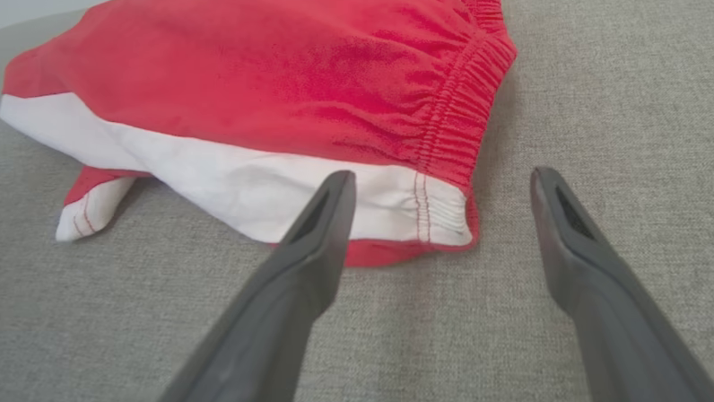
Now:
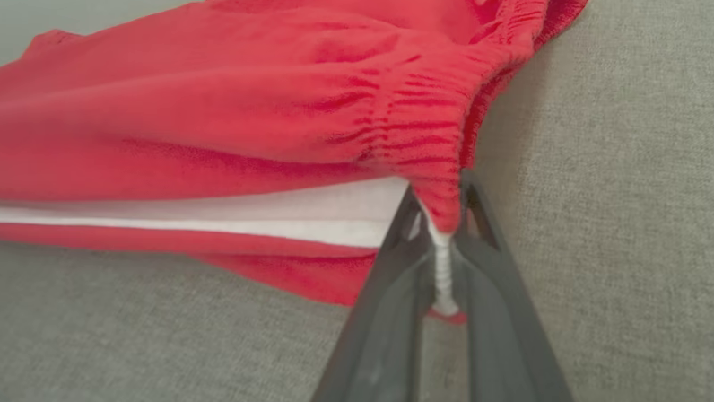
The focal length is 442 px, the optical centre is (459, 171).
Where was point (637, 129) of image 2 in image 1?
[530, 11]
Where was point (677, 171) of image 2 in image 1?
[555, 23]
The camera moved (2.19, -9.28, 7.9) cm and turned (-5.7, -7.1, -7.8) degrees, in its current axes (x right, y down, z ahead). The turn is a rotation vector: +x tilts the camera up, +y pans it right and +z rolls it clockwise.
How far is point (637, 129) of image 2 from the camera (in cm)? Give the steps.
Same point in image 1: (530, 11)
Lens distortion: small
Corrected for the turn = (530, 11) rotated by (5.7, 7.1, 7.8) degrees = (618, -31)
Shift in y = -31 - 129 = -160 px
Pixels from centre = -31 - 171 = -202 px
Depth = (focal length * move down - pixels from centre * move ahead) / shift = (442 * (-9.28) - (-202) * 7.9) / (-160) = (-4101.76 - (-1595.8)) / (-160) = -2505.96 / (-160) = 15.7 cm
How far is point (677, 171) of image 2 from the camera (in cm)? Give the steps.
Same point in image 1: (555, 23)
Lens distortion: small
Corrected for the turn = (555, 23) rotated by (5.7, 7.1, 7.8) degrees = (643, -15)
Shift in y = -15 - 171 = -186 px
Pixels from centre = -15 - 171 = -186 px
Depth = (focal length * move down - pixels from centre * move ahead) / shift = (442 * (-9.28) - (-186) * 7.9) / (-186) = (-4101.76 - (-1469.4)) / (-186) = -2632.36 / (-186) = 14.2 cm
